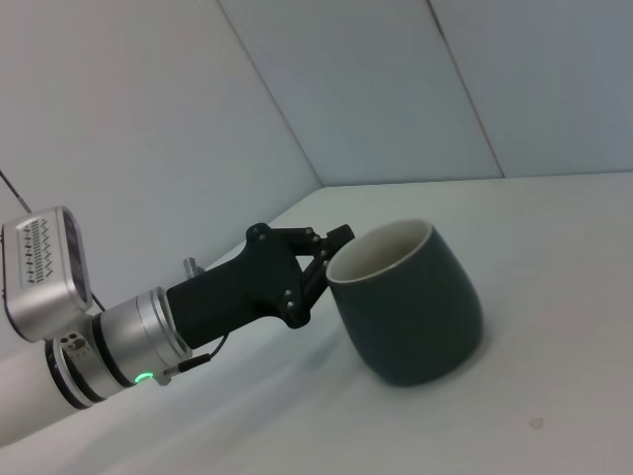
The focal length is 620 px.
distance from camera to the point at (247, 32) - 0.88 meters.
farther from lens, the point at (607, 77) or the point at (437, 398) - The point at (607, 77).
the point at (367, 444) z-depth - 0.40 meters.
